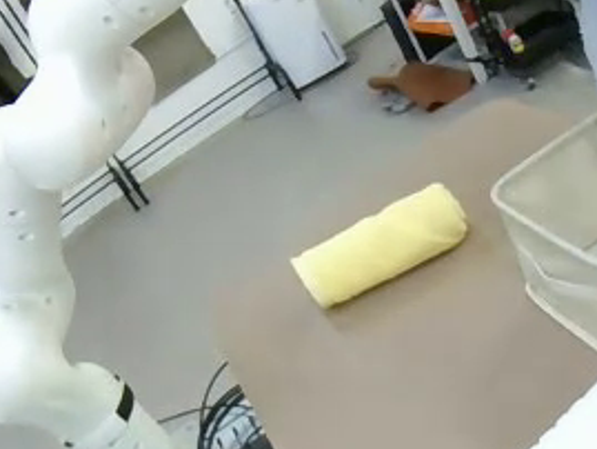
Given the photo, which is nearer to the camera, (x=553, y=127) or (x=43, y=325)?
(x=43, y=325)

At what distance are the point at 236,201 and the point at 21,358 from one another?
2.72 meters

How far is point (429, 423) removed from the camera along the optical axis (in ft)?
2.57

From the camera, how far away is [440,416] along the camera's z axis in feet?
2.57

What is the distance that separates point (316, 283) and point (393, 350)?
0.14 m

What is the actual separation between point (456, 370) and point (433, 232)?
0.20 metres

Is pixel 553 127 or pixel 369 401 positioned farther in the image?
pixel 553 127

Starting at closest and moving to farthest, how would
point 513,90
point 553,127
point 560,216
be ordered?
point 560,216 < point 553,127 < point 513,90

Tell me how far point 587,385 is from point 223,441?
565mm

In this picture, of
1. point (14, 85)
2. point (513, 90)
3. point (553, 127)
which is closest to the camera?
point (553, 127)

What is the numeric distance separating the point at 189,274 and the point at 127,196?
1095 mm

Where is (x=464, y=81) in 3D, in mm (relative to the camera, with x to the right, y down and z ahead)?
(704, -631, 3415)

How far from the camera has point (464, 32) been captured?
3281 millimetres

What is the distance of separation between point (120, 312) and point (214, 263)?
45.9 centimetres

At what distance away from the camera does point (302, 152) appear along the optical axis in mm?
3680

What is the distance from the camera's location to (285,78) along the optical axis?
4.37m

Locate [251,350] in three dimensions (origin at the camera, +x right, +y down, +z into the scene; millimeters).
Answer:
(-63, 163, 1052)

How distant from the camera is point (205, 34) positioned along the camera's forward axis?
14.001ft

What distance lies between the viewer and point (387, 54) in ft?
13.70

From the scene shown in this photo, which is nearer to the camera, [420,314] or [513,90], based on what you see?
[420,314]

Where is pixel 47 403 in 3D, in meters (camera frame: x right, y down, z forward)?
(-0.302, 0.203, 0.915)

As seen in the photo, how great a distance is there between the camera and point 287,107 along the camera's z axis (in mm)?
4242

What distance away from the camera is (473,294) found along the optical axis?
2.982 ft
